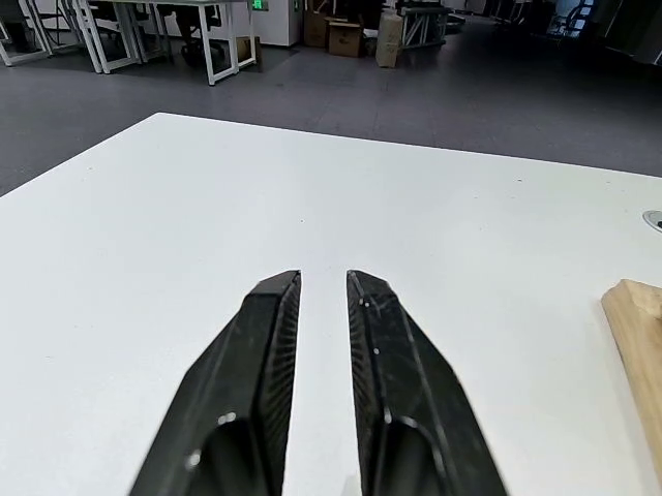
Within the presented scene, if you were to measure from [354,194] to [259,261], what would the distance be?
5.57 inches

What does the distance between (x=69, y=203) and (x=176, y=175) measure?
0.10 metres

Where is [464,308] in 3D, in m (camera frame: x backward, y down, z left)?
(-0.234, 0.033, -0.101)

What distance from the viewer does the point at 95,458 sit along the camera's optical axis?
0.15 metres

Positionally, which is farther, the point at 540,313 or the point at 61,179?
the point at 61,179

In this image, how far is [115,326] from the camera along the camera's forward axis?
0.672 ft

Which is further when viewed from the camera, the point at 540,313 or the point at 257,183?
the point at 257,183

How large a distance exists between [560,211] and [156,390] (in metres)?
0.41

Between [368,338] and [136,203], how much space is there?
0.32 metres

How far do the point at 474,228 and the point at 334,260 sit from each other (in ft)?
0.49

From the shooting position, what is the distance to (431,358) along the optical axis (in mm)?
63

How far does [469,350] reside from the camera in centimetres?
20.8

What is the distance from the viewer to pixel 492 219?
324 millimetres

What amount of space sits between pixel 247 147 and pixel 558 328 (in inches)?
15.15

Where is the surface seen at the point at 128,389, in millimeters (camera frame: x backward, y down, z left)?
(-176, 70, 113)

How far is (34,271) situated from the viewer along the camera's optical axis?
0.23m

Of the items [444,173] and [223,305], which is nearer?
[223,305]

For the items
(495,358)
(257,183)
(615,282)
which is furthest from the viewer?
(257,183)

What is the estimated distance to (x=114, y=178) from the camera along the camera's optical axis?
0.34 metres

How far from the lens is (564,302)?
0.803ft

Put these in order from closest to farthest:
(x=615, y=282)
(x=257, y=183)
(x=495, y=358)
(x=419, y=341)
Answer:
1. (x=419, y=341)
2. (x=495, y=358)
3. (x=615, y=282)
4. (x=257, y=183)

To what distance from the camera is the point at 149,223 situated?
28.5 centimetres

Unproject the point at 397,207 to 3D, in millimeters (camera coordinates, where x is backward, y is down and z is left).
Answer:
(-330, -60, -71)
